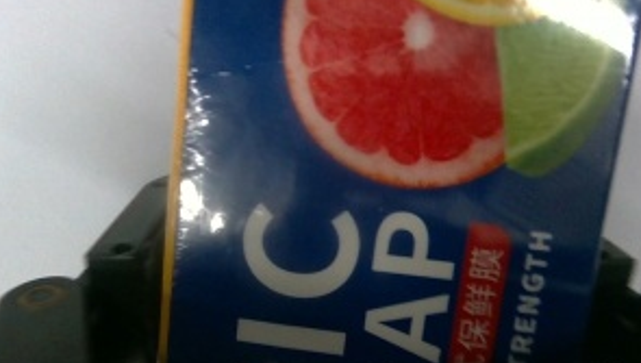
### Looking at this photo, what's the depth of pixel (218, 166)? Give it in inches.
About 2.7 inches from the camera.

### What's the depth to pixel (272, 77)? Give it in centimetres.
6.7 centimetres.

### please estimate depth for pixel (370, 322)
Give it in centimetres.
I'd estimate 7.0 centimetres.

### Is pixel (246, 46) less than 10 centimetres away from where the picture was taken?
Yes.

